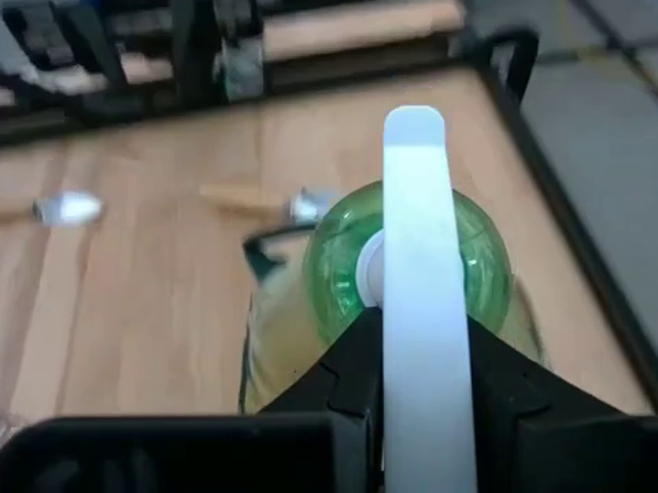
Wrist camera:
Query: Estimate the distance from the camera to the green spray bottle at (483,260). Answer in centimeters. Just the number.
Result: 11.9
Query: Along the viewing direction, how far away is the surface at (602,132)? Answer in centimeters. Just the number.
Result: 159.5
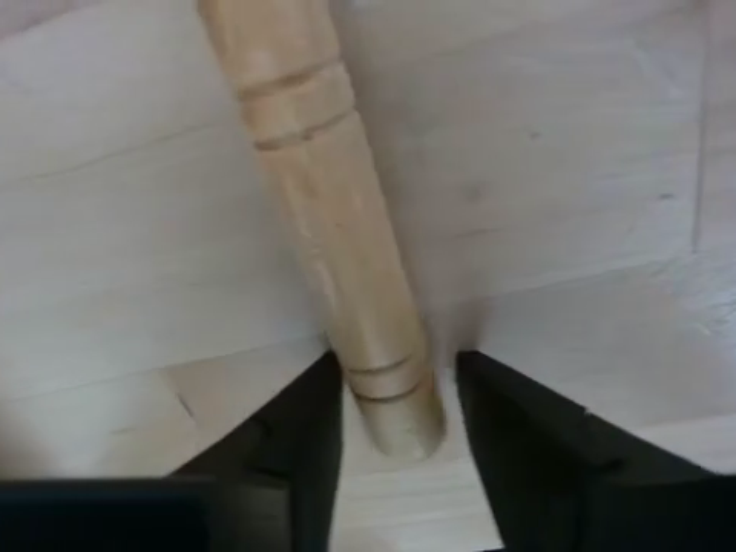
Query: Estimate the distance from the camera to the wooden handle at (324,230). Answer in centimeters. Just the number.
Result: 7.2
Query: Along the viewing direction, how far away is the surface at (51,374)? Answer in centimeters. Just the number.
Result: 10.6
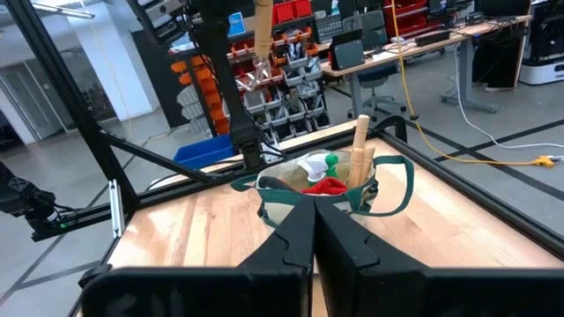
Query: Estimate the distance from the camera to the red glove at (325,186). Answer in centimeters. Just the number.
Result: 39.1
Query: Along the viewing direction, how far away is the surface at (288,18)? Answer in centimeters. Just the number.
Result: 218.2
